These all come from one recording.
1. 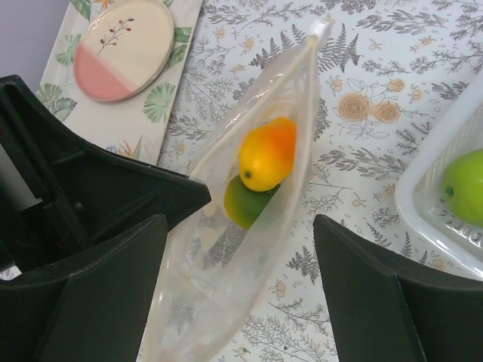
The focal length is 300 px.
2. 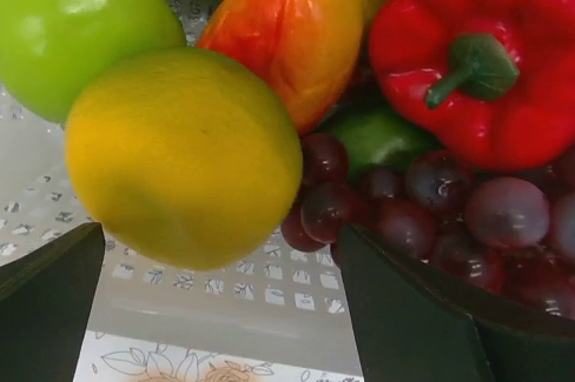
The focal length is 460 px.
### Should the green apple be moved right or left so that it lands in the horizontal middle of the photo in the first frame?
Left

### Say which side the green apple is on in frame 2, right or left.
Left

